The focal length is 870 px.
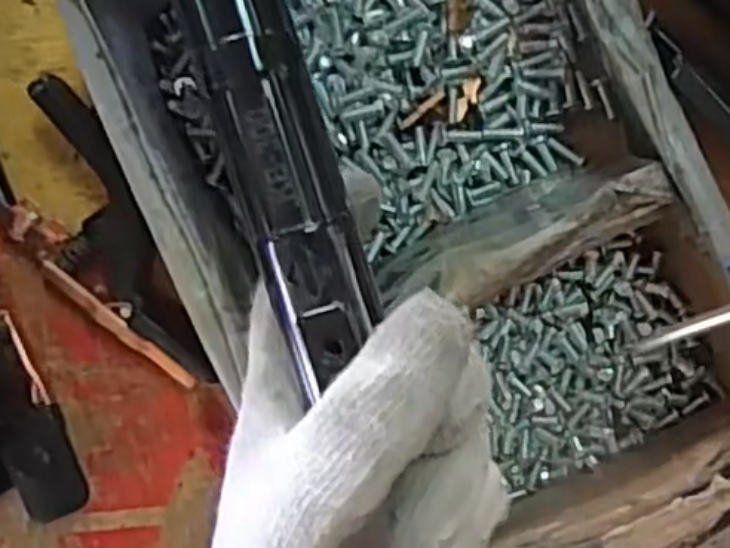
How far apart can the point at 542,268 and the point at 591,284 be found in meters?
0.036

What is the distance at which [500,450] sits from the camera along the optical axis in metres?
0.326

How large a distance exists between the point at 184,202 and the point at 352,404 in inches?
4.23

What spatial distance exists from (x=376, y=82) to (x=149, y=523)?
0.633 feet

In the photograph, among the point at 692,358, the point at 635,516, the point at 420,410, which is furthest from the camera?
the point at 692,358

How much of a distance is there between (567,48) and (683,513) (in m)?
0.177

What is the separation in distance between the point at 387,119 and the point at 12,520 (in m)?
0.211

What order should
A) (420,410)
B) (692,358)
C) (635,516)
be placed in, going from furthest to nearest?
1. (692,358)
2. (635,516)
3. (420,410)

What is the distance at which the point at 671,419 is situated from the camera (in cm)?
32.9

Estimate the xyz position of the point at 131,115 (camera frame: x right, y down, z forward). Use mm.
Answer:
(-71, -50, 290)

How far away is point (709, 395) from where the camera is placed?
325 millimetres

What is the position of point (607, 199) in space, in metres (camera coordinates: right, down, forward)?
(0.084, -0.025, 0.292)

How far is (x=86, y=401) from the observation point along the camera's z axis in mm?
356

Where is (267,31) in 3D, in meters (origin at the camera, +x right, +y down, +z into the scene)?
(-0.025, -0.066, 0.247)

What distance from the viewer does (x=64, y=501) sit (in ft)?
1.099

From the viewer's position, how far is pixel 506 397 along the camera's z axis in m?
0.323

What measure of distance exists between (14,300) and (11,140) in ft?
0.199

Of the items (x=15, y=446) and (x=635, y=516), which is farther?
(x=15, y=446)

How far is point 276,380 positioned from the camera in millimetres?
264

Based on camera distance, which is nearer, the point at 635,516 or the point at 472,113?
the point at 635,516

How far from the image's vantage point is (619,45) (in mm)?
284

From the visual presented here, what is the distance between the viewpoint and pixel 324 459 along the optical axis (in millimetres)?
229
